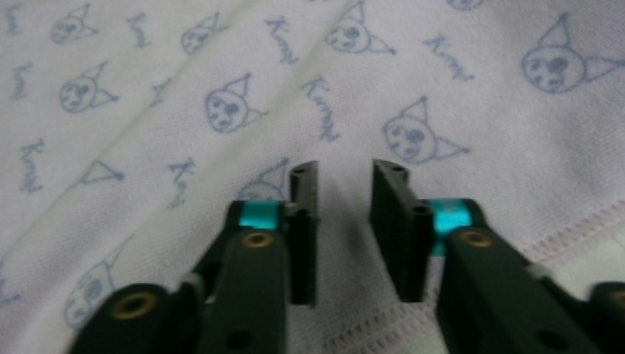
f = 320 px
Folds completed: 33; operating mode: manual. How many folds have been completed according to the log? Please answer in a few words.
33 folds
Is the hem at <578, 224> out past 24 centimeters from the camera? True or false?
False
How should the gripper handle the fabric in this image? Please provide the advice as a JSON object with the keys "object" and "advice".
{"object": "fabric", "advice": "Pinch a raised fold gently and lift slowly to avoid snagging the material."}
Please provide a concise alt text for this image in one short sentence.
A black two-fingered gripper is positioned above a pale fabric printed with blue cartoon faces and lettering.
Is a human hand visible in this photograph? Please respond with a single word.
No
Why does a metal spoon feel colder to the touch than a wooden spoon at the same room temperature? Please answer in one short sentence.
Metal conducts heat away from the skin more quickly than wood does.
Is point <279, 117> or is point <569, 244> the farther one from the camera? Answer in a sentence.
Point <279, 117> is the more distant one.
